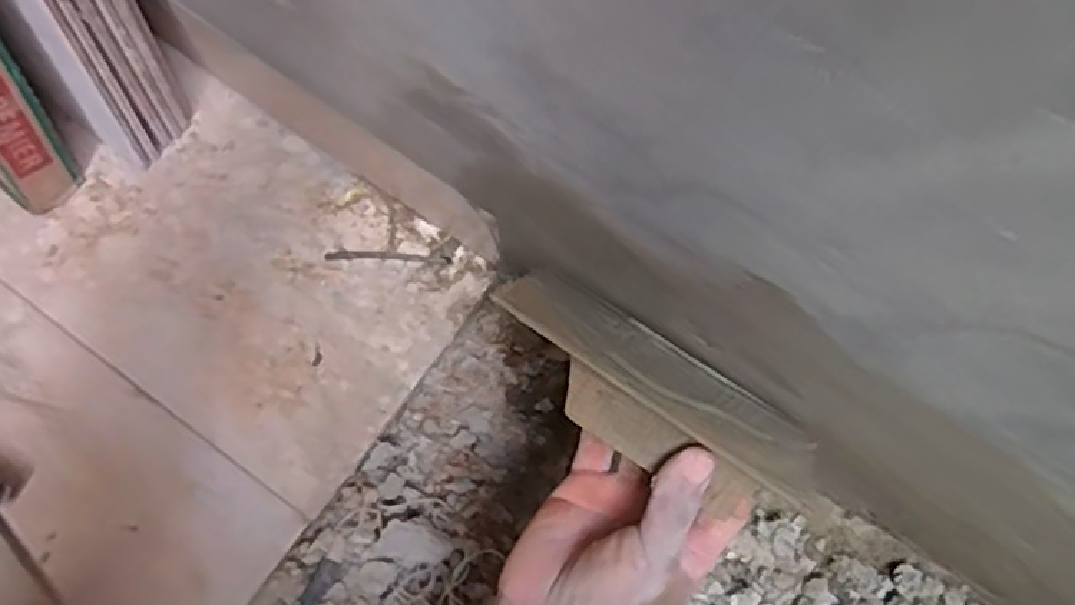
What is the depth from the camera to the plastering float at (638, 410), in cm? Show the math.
Edge pixels: (491, 293), (822, 514)
Physical size parallel to the image plane: about 19.0 cm
Apparent size = sqrt((822 - 491)^2 + (514 - 293)^2) = 398 px
Focal length: about 820 px
Depth = focal length * physical size / apparent size = 820 * 19.0 / 398 = 39.1 cm
